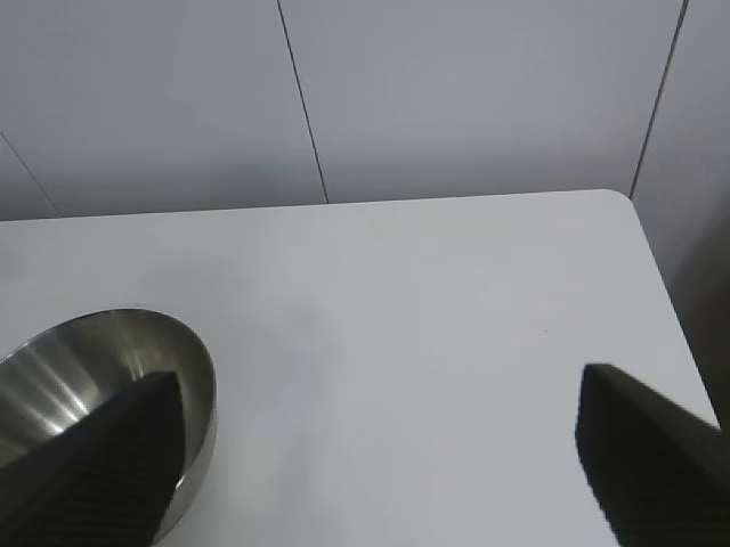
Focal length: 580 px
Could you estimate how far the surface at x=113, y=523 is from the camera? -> I'd estimate 3.6 inches.
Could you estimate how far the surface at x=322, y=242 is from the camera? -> I'd estimate 27.3 inches.
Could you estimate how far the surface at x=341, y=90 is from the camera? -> I'd estimate 26.3 inches.
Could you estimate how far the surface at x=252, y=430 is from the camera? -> I'd estimate 20.3 inches.
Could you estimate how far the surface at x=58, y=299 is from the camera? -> I'd estimate 26.1 inches.
